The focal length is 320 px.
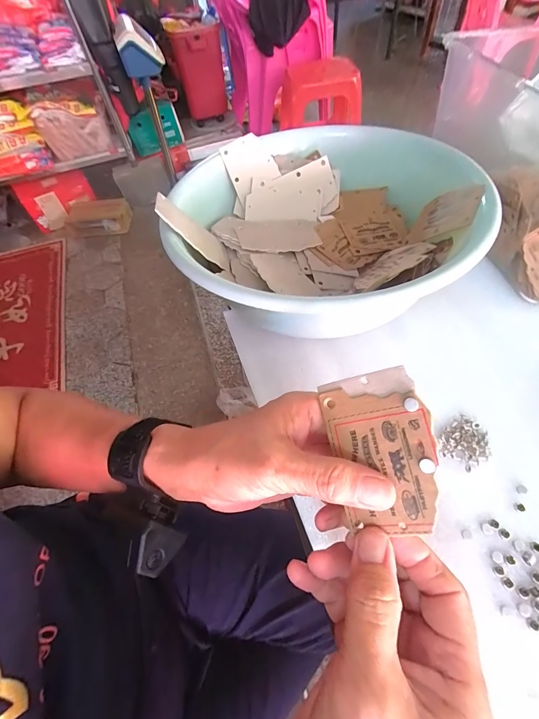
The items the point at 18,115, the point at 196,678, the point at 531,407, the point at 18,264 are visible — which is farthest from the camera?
the point at 18,264

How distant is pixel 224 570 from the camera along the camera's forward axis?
0.36 meters

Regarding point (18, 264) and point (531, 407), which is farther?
point (18, 264)

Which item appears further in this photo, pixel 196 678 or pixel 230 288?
pixel 196 678

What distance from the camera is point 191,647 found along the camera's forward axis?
13.47 inches

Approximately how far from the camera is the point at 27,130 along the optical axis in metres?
1.46

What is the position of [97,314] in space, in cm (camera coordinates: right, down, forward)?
(-75.3, -19.5, 140.2)

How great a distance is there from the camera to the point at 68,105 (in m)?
1.47

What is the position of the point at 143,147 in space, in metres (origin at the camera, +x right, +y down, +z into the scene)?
(-0.700, -1.174, 1.776)

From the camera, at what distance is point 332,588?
18.1cm

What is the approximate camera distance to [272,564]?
35.6 centimetres

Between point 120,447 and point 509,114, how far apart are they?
56.0 centimetres

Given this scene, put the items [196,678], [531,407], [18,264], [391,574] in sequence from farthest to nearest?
[18,264], [196,678], [531,407], [391,574]

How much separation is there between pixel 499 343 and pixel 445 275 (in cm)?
13.3

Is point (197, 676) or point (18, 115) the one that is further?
point (18, 115)

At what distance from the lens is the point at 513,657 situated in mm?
192

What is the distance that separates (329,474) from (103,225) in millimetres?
1973

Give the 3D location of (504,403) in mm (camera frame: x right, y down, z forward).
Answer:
(205, 38, 279)

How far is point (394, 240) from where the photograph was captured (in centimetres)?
35.4

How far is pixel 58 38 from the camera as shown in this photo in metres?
1.29

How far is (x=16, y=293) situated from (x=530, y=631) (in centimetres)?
198.5

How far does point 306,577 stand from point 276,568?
21.0 centimetres

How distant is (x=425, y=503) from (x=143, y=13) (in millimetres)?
2508
